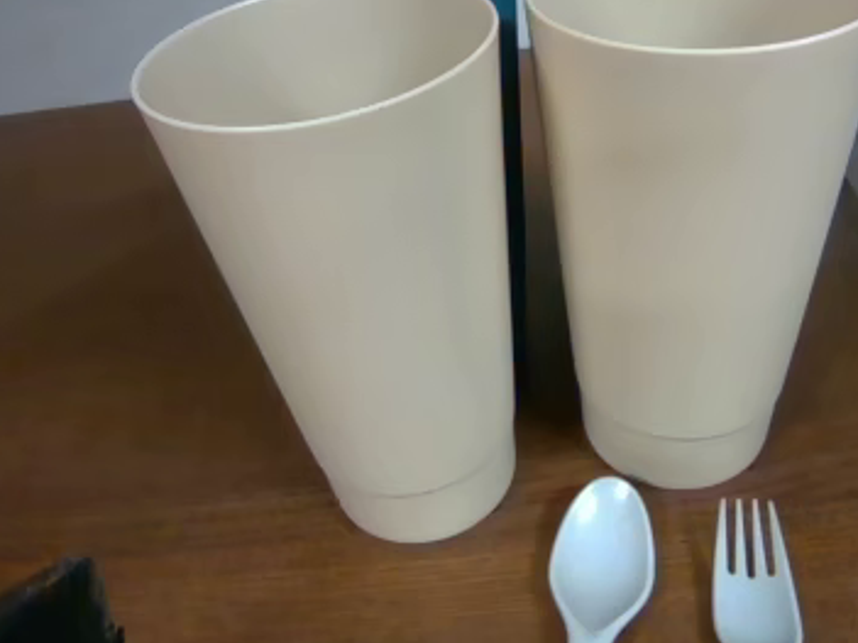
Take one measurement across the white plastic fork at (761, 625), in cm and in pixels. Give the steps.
Actual span ≈ 2.4 cm
Opposite edges: (717, 625), (800, 625)
Apparent span = 800 - 717 = 83 px
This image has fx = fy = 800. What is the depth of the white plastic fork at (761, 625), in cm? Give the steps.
Distance = focal length · actual span / apparent span = 800 · 2.4 / 83 = 23.1 cm
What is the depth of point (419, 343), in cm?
21.2
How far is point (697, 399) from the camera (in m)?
0.249
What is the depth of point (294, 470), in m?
0.309
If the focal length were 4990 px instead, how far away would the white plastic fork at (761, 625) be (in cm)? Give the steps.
Distance = focal length · actual span / apparent span = 4990 · 2.4 / 83 = 144.3 cm
